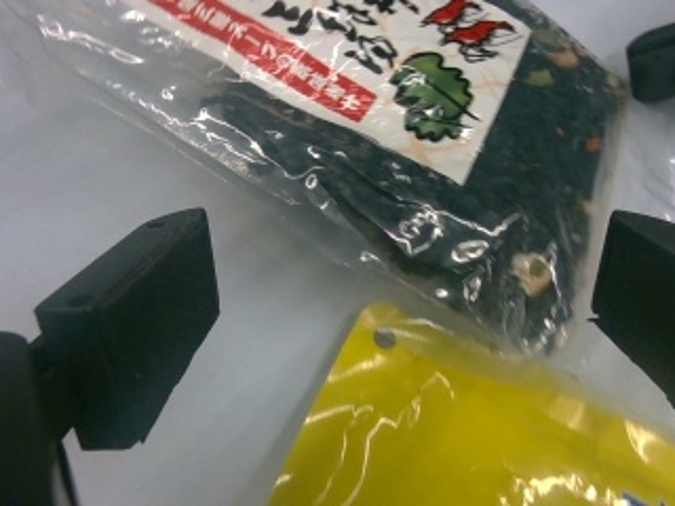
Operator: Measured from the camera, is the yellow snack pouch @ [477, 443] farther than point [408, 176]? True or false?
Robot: false
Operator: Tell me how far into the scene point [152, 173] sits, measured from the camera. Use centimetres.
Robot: 16.5
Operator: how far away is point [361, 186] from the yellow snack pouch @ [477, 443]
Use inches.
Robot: 3.1
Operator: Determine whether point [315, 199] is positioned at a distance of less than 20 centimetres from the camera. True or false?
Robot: true
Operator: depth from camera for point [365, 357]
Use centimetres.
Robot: 13.1
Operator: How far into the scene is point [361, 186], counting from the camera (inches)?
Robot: 5.4
